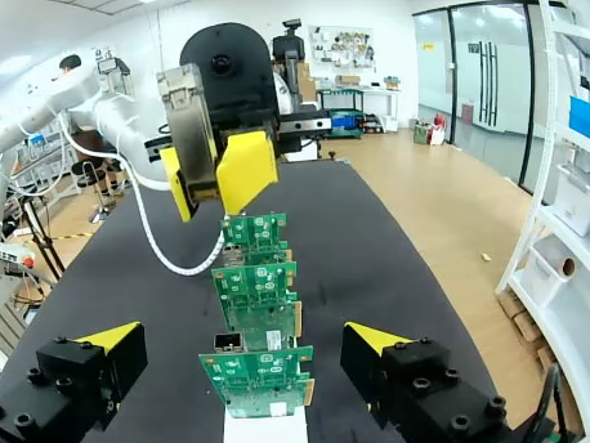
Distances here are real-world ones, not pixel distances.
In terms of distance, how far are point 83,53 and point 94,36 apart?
34.0 centimetres

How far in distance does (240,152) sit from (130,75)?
4340 millimetres

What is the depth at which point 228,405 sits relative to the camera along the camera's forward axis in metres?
0.167

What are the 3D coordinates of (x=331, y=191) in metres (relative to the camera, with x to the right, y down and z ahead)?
(0.088, -0.072, 0.642)

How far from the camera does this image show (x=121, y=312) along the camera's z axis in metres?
0.334

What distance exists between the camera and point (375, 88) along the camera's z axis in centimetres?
381.0

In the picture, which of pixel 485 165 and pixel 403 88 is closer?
pixel 485 165

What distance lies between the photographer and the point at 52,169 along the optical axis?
3.139 m

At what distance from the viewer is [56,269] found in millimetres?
1223

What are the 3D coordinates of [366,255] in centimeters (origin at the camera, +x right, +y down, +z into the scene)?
(11.8, 5.5, 43.5)

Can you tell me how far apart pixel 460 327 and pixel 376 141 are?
3.662 metres

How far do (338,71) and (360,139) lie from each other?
115.4 cm

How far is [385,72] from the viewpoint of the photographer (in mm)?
3768

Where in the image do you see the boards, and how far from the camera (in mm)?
[258, 376], 145 mm

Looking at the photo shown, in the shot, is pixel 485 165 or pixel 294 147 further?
pixel 485 165

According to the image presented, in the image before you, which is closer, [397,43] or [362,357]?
[362,357]

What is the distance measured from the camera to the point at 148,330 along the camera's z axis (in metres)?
0.311

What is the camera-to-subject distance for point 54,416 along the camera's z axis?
2.9cm
